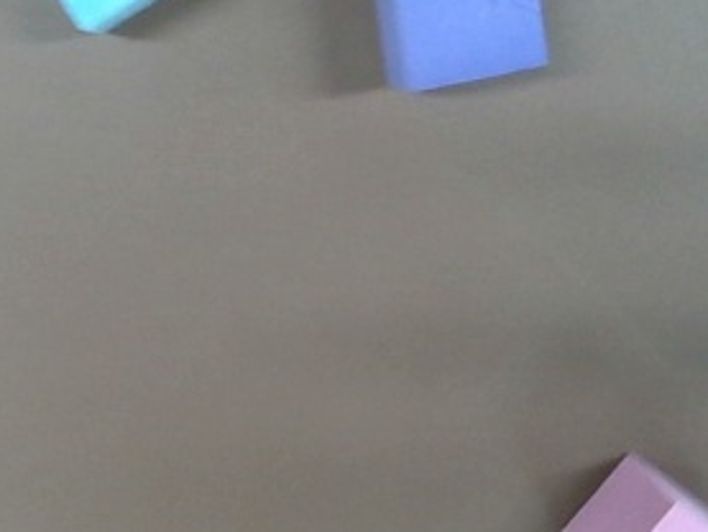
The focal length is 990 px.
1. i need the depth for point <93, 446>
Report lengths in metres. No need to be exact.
Point <93, 446> has a depth from the camera of 0.52 m.
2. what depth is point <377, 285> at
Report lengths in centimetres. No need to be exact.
In camera coordinates, point <377, 285> has a depth of 51 cm.
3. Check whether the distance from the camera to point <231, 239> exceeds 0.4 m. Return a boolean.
True
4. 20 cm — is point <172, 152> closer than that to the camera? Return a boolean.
False
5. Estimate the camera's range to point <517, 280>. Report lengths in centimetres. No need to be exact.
The camera sees point <517, 280> at a depth of 52 cm.
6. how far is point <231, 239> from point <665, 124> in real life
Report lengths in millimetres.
Measured point to point, point <665, 124> and point <231, 239> are 223 mm apart.
